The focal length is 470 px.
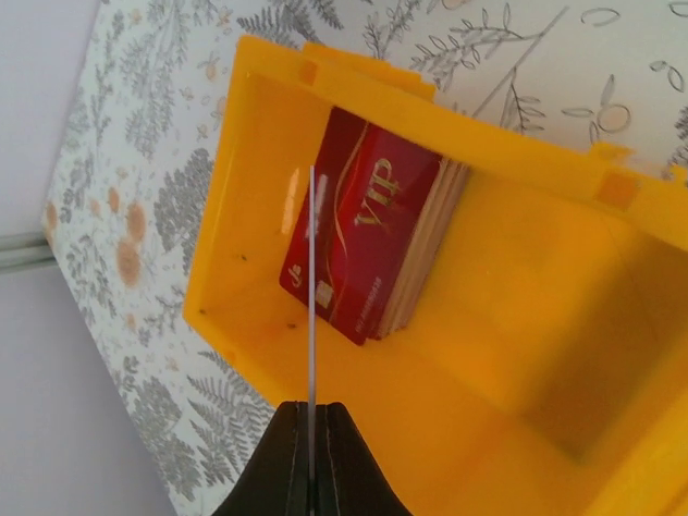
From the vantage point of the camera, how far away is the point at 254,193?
0.184 m

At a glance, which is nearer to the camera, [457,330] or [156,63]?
[457,330]

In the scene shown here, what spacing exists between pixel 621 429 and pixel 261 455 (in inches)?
5.10

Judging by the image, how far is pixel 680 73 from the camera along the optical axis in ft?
0.499

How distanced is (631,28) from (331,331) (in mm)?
153

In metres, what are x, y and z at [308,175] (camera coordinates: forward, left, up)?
(0.201, 0.016, 0.035)

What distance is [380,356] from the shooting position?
20.1 centimetres

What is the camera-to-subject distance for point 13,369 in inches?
16.84

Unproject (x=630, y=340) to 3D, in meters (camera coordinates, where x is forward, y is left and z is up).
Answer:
(0.170, -0.098, -0.028)

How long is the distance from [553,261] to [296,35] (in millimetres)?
164

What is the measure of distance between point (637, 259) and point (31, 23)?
414 millimetres

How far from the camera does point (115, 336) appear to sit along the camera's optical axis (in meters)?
0.419

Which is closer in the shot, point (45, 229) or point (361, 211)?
point (361, 211)

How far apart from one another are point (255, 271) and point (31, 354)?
37.5cm

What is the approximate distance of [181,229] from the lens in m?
0.328

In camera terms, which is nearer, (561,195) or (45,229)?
(561,195)

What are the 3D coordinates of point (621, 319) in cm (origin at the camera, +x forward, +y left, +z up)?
(17.1, -9.6, -2.1)

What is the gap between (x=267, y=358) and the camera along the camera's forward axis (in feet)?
0.598

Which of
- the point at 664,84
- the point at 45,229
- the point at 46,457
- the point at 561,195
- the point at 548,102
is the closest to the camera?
the point at 561,195

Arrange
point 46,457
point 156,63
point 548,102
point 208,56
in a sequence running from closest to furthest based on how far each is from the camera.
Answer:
point 548,102, point 208,56, point 156,63, point 46,457

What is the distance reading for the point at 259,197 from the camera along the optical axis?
0.614ft

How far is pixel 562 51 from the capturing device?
17.0 cm

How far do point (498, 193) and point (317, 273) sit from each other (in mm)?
82
